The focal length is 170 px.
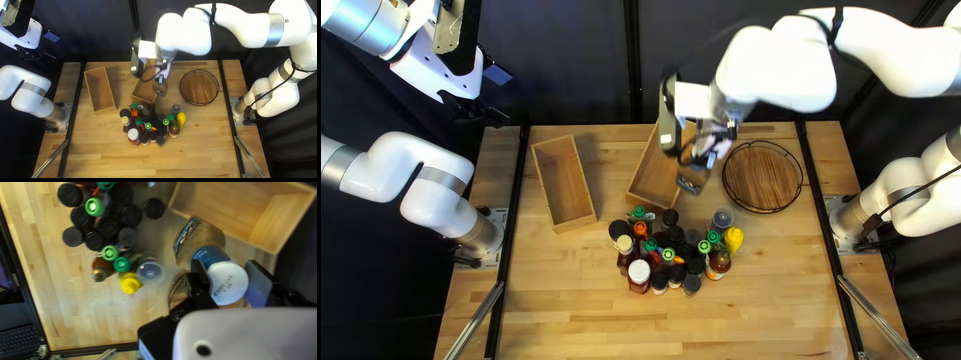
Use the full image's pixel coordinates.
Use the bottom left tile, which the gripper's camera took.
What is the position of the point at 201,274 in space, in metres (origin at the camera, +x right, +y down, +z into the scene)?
(0.034, 0.005, 0.128)

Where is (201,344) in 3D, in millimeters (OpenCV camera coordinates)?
(18, 29, 67)

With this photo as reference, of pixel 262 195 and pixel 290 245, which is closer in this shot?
pixel 262 195

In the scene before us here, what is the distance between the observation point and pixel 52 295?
1.768 ft

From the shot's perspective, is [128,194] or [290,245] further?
[290,245]

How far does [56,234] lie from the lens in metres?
0.474

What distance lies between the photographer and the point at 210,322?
7.4 cm

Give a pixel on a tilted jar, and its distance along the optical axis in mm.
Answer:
(205, 236), 223 mm

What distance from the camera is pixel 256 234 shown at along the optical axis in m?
0.481

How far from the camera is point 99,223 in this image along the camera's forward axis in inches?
14.61

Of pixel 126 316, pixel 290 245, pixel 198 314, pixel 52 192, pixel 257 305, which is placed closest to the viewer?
pixel 198 314

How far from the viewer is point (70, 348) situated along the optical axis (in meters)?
0.618

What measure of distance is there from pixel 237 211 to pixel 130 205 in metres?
0.299

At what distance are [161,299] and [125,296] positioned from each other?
115mm

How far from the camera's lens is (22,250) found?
48.3cm

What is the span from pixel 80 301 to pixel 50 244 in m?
0.195

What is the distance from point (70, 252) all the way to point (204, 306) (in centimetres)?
48.0

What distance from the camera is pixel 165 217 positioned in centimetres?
47.6
